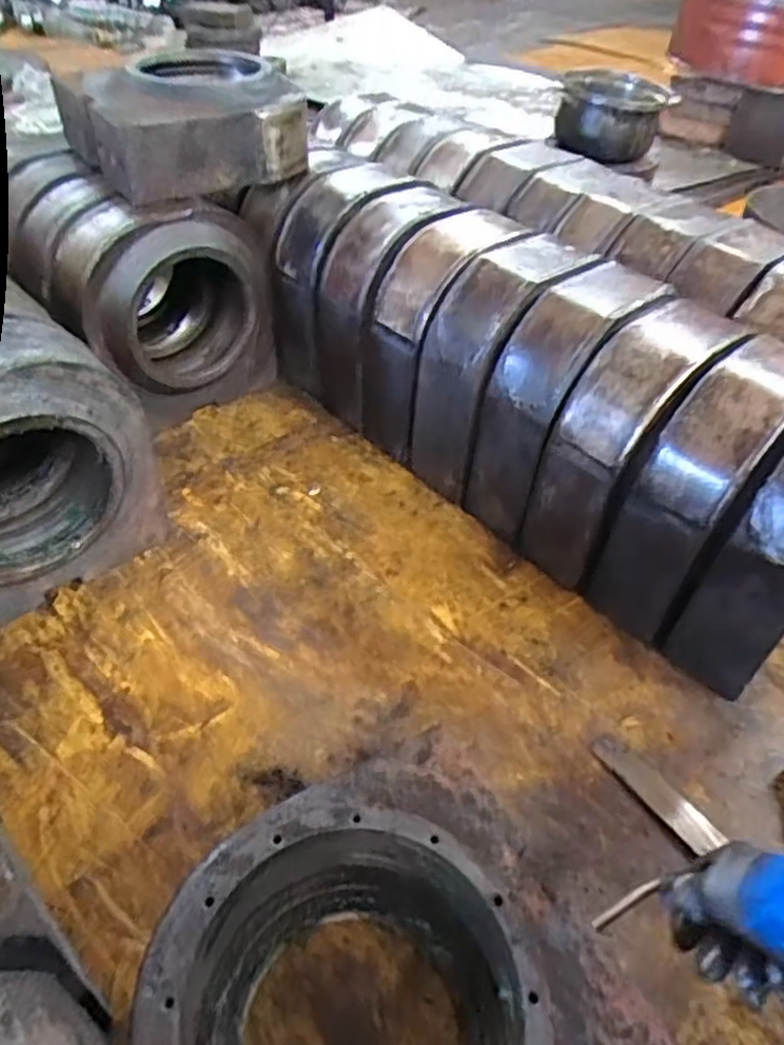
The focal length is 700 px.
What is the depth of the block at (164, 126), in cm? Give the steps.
Edge pixels: (67, 144), (305, 97)
Actual size: about 34.0 cm
Apparent size = sqrt((305 - 67)^2 + (144 - 97)^2) = 243 px
Distance from the camera = focal length * actual size / apparent size = 700 * 34.0 / 243 = 97.9 cm
